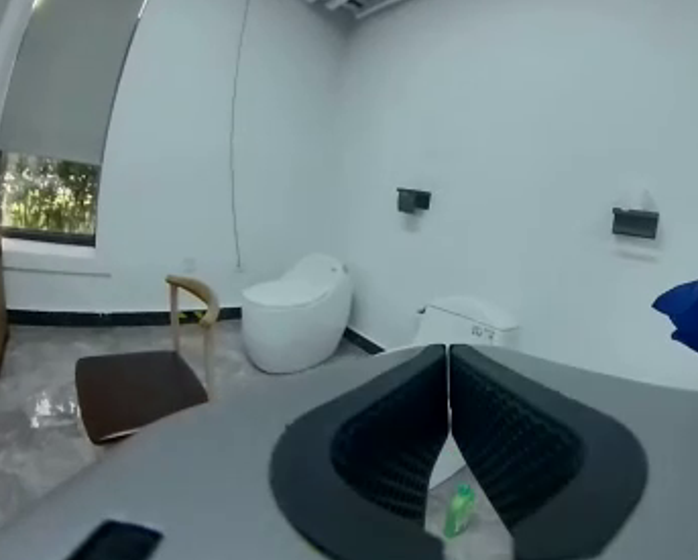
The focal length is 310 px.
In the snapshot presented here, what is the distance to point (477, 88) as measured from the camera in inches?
48.57

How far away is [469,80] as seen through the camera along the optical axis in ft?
4.14

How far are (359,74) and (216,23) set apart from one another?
1.05m

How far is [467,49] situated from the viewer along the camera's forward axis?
4.071 feet

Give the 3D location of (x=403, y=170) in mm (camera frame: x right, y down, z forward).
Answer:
(299, -631, 1686)

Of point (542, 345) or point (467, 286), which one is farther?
point (467, 286)

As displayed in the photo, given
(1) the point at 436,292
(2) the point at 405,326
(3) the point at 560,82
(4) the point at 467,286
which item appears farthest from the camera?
(2) the point at 405,326

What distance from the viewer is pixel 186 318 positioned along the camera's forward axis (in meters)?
2.15

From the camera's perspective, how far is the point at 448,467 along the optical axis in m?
1.11

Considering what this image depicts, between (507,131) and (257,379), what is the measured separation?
176.4 cm

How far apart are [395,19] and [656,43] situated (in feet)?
5.60

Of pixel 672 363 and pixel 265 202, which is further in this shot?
pixel 265 202

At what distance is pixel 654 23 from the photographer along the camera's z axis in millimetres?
516

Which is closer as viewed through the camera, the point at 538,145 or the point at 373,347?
the point at 538,145

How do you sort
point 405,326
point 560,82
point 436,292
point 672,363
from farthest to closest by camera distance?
point 405,326
point 436,292
point 560,82
point 672,363

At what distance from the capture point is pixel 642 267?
800 mm

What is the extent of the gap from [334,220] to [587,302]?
1.72 meters

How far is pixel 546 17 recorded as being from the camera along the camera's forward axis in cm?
87.0

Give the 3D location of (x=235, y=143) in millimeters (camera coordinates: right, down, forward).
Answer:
(-795, -851, 1951)

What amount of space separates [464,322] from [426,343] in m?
0.19

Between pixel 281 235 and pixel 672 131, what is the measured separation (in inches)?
93.00

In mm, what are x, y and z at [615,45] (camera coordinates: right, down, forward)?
(1030, -912, 673)

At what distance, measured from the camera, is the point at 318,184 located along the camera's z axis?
7.622 feet
